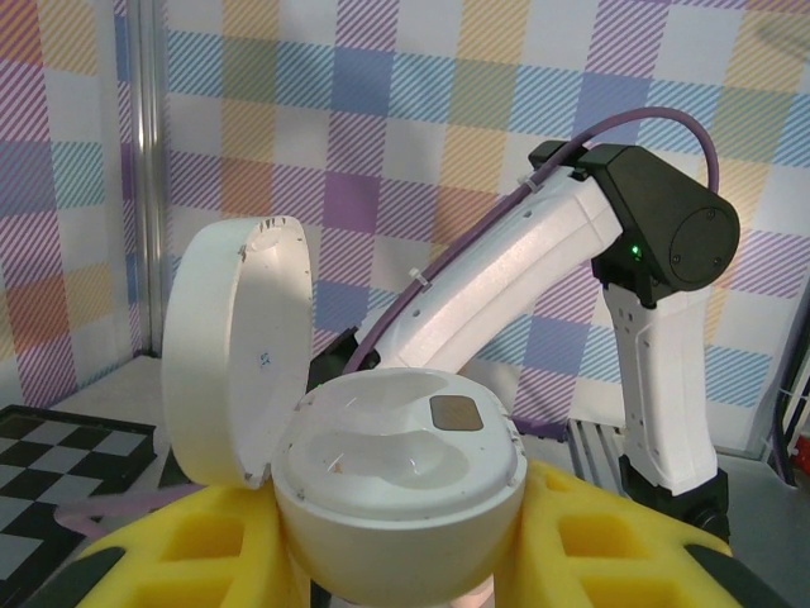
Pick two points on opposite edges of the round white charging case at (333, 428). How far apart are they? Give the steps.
True span ≈ 5.7 cm
Opposite edges: (173, 287), (492, 569)
Span in the image = √((492 − 173)² + (569 − 287)²) = 426 px
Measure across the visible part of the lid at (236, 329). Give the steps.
True span ≈ 3.6 cm
Opposite edges: (231, 485), (241, 219)
Span in the image = √((241 − 231)² + (485 − 219)²) = 266 px
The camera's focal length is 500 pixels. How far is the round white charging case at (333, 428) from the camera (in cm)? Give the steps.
Distance from the camera = focal length × true span ÷ span in the image = 500 × 5.7 ÷ 426 = 6.7 cm
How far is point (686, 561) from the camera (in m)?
0.06
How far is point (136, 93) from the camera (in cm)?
75.4
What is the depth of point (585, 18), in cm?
65.5
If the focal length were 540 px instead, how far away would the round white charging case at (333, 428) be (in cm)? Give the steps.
Distance from the camera = focal length × true span ÷ span in the image = 540 × 5.7 ÷ 426 = 7.2 cm
